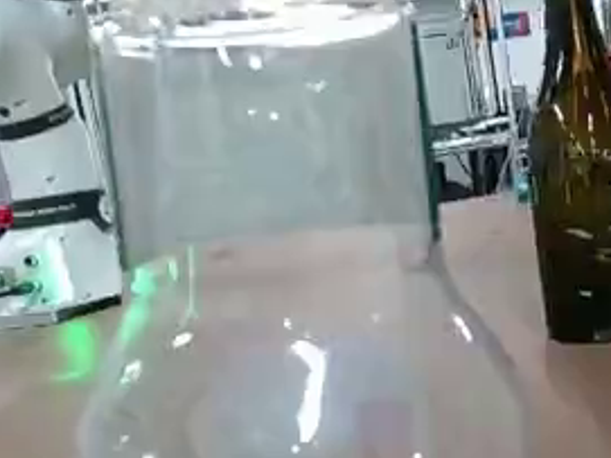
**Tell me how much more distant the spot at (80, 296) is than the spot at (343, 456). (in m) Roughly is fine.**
1.02

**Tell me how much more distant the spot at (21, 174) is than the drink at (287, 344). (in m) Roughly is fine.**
1.03

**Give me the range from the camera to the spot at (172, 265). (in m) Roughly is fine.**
0.10

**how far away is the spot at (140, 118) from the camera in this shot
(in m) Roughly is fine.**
0.11

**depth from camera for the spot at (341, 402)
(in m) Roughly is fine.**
0.10

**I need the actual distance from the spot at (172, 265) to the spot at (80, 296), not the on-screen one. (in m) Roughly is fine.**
1.05

